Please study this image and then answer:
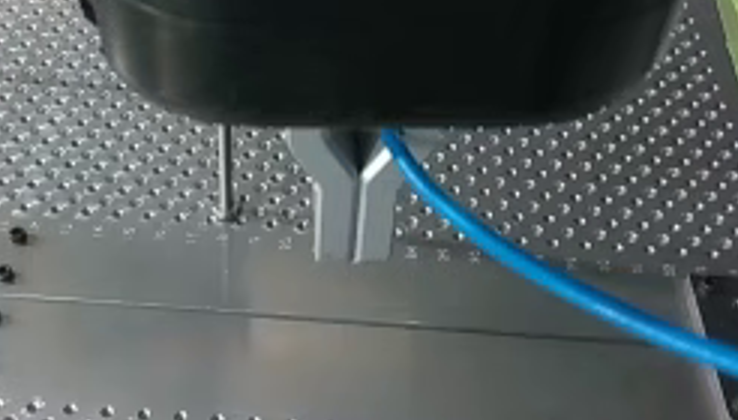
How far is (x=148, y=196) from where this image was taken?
1.929 ft

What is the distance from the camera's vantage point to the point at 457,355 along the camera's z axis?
1.754ft

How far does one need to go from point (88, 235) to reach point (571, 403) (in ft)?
0.997

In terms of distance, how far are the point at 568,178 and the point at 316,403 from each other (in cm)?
24.7

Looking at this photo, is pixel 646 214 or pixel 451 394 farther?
pixel 646 214

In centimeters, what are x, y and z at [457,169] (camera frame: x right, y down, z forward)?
(6.0, -2.8, 63.3)

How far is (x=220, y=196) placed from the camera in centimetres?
57.5

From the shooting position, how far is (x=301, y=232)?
581 millimetres

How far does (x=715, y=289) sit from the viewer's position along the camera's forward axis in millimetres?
580

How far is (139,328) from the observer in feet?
1.713

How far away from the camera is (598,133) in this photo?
66.9cm

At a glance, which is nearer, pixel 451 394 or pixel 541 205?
pixel 451 394

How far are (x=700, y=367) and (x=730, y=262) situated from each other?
87mm

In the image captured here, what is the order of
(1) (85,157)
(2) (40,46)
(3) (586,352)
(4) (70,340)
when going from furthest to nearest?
(2) (40,46) > (1) (85,157) > (3) (586,352) > (4) (70,340)

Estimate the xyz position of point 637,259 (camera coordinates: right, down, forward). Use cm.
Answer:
(16.8, 3.1, 59.7)

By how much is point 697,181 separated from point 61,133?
0.437 meters

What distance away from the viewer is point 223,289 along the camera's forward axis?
0.546 metres

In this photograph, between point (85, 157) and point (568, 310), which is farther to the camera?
point (85, 157)

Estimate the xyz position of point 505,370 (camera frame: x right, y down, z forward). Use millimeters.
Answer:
(77, 91, 532)

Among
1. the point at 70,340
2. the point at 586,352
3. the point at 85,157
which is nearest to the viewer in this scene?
the point at 70,340

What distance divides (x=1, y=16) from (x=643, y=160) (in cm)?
49.3

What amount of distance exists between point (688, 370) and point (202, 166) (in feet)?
1.062

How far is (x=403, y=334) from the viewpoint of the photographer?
1.774ft
